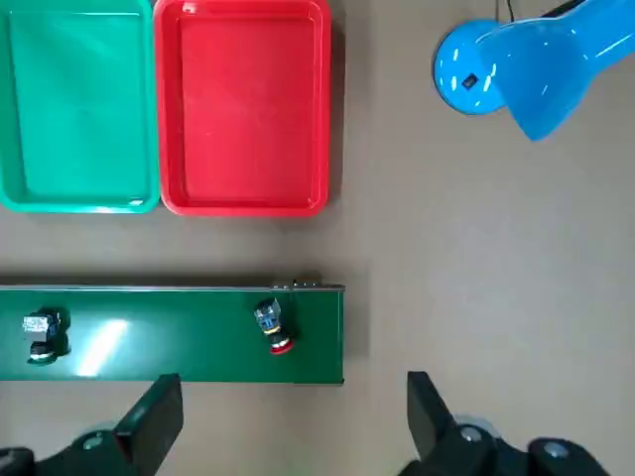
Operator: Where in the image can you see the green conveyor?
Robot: (189,342)
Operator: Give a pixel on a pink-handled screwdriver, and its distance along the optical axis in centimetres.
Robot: I don't see a pink-handled screwdriver.
